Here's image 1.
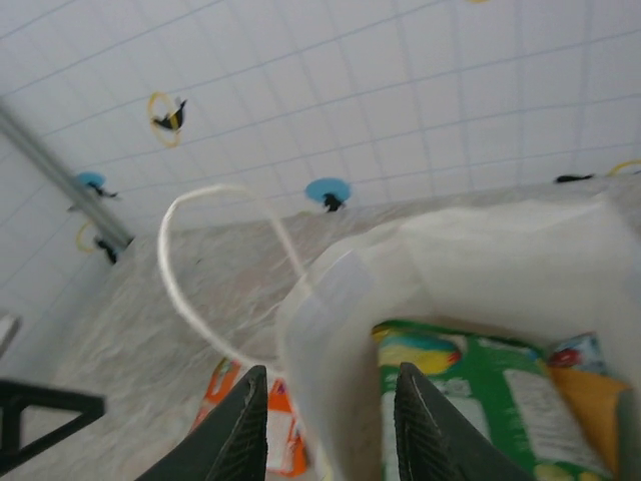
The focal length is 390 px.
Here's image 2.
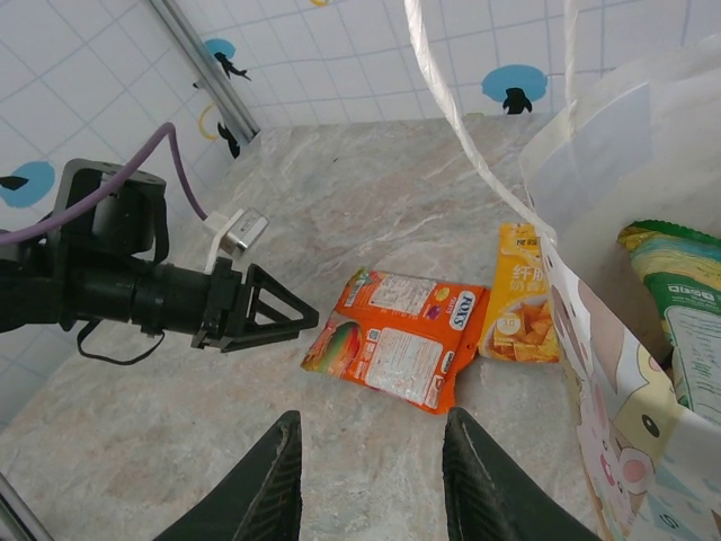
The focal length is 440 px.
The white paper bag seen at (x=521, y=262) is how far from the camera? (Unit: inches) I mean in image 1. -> Approx. 9.8 inches
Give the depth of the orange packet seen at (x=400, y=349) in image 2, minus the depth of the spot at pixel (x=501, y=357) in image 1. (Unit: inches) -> 5.8 inches
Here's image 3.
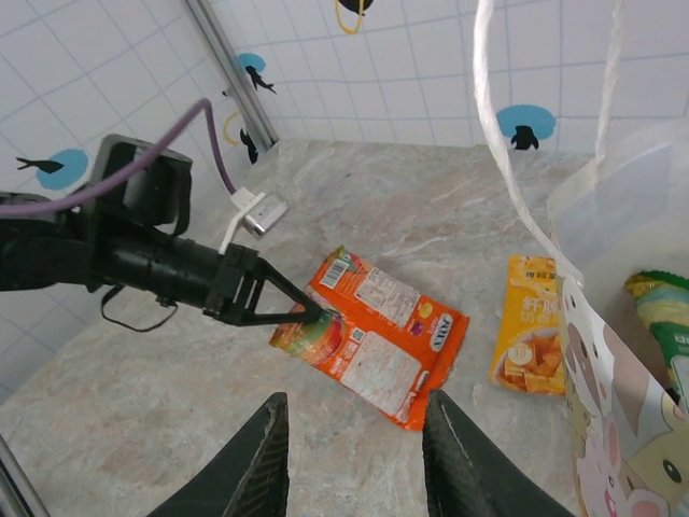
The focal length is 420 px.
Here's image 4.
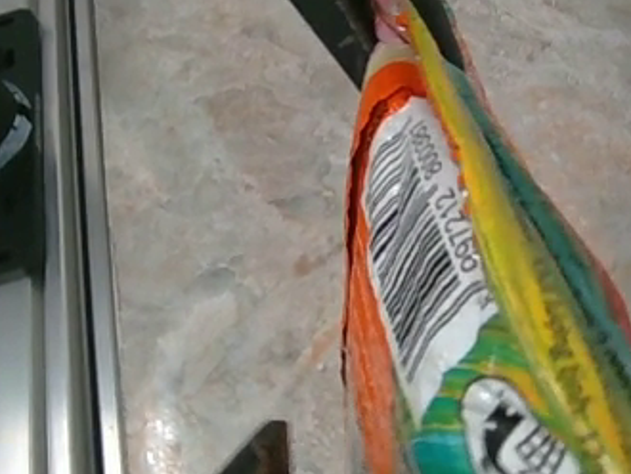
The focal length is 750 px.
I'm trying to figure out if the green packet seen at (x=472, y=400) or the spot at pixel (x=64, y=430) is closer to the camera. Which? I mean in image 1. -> The green packet seen at (x=472, y=400)
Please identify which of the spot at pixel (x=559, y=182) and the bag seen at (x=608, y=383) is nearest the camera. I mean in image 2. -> The bag seen at (x=608, y=383)
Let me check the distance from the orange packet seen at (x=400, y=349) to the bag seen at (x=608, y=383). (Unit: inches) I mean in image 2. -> Approx. 11.9 inches
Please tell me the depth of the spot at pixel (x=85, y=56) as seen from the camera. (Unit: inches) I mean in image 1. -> Approx. 24.9 inches
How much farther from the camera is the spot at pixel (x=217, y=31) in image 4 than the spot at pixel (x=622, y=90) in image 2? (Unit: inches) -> 11.7 inches
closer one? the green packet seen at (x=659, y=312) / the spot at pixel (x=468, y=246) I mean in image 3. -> The green packet seen at (x=659, y=312)
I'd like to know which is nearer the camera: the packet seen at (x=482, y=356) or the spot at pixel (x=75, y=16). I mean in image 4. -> The packet seen at (x=482, y=356)
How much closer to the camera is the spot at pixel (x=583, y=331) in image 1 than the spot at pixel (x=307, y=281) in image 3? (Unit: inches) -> 11.2 inches
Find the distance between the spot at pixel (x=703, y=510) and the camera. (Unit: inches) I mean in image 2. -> Approx. 4.1 inches
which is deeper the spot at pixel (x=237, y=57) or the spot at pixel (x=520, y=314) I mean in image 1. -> The spot at pixel (x=237, y=57)
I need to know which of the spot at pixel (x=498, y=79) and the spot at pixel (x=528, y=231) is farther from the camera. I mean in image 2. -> The spot at pixel (x=498, y=79)
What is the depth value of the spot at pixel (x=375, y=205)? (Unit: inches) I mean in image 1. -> Approx. 27.2 inches
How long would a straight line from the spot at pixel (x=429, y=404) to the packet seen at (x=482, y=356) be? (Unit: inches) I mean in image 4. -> Approx. 0.3 inches
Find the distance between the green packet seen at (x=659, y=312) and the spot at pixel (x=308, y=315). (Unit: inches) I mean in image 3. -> Approx. 11.0 inches
